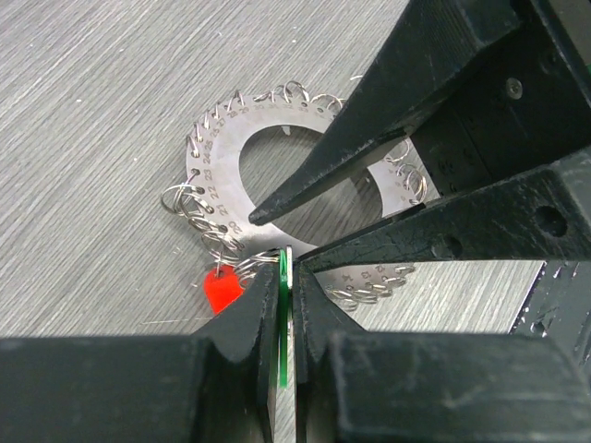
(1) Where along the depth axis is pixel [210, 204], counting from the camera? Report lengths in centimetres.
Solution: around 20.0 cm
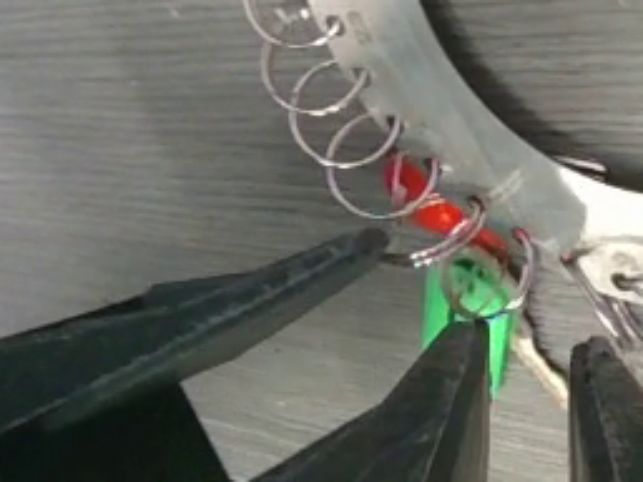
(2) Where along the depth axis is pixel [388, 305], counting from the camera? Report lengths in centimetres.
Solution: around 27.5 cm
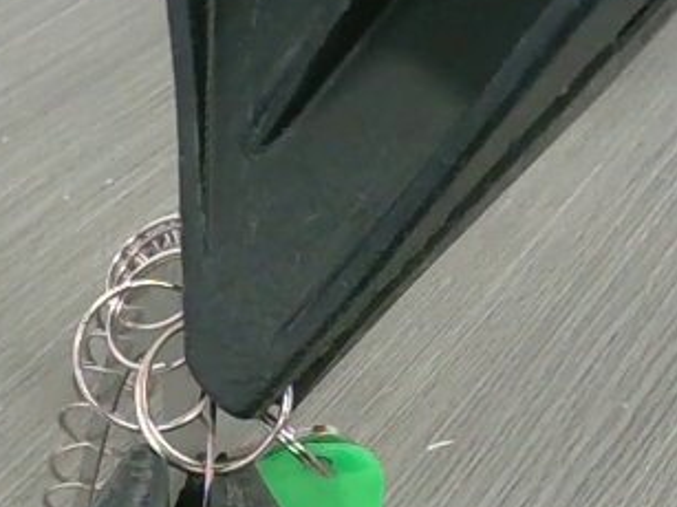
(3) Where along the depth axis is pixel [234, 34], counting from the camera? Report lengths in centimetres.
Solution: around 12.4 cm
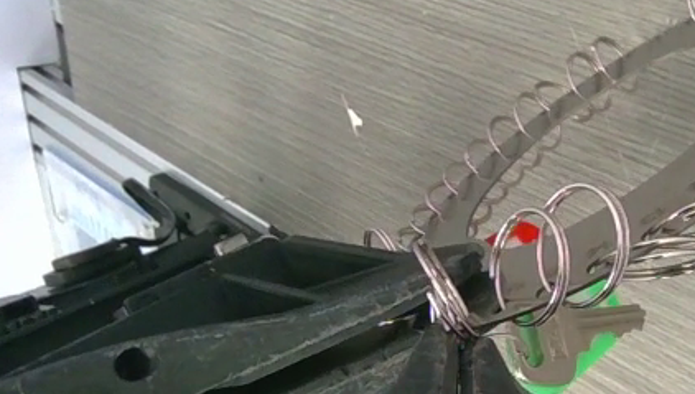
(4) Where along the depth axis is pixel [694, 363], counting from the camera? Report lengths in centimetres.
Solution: around 28.3 cm
